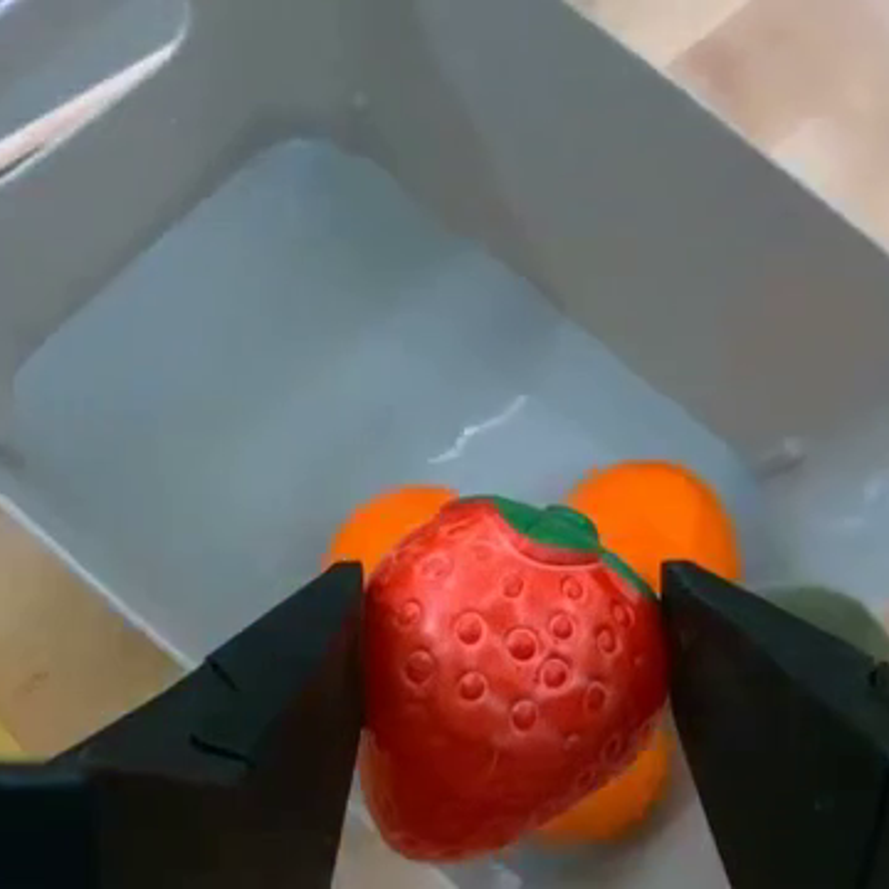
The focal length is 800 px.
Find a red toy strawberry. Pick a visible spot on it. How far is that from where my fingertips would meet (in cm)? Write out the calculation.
Where the fingertips would meet: pixel (520, 592), depth ≈ 11.0 cm
Red toy strawberry: pixel (514, 640), depth ≈ 9.1 cm
Ahead = object depth − fingertip depth = 9.1 − 11.0 = -1.9 cm
Right of the fingertips ≈ -0.2 cm
Down from the fingertips ≈ 0.2 cm
Straight-line distance = √(ahead² + right² + down²) = √((-1.9)² + (-0.2)² + 0.2²) = 1.9 cm
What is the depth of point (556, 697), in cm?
9.0
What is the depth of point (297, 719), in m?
0.069
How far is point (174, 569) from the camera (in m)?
0.189
